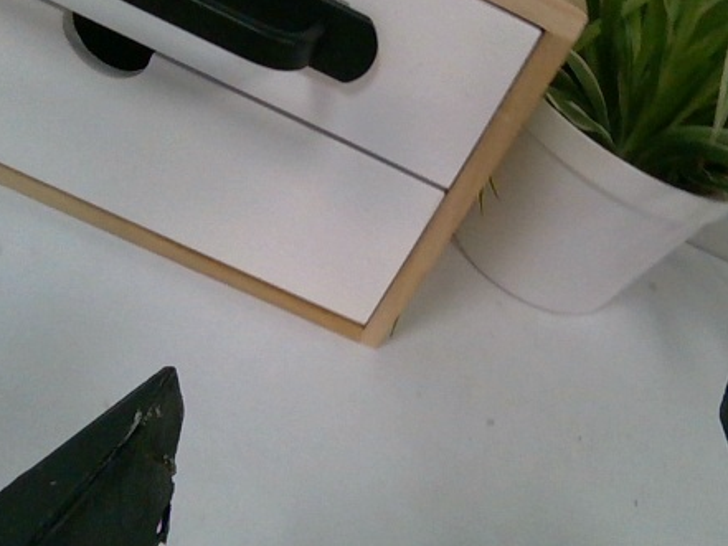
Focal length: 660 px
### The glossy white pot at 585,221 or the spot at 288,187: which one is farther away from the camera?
the glossy white pot at 585,221

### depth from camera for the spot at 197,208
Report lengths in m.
around 0.333 m

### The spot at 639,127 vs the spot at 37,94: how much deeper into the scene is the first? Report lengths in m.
around 0.078 m

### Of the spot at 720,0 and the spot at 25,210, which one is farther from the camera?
the spot at 25,210

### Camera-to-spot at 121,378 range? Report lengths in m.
around 0.308 m

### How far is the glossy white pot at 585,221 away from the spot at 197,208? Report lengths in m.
around 0.219 m

